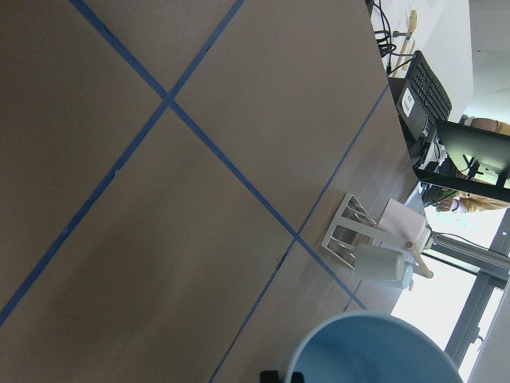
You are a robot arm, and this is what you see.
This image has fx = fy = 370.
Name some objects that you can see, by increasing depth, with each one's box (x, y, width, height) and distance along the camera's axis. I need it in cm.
white cup: [355, 244, 51, 37], 76.7 cm
computer monitor: [437, 120, 73, 68], 105.2 cm
black keyboard: [406, 50, 46, 78], 126.6 cm

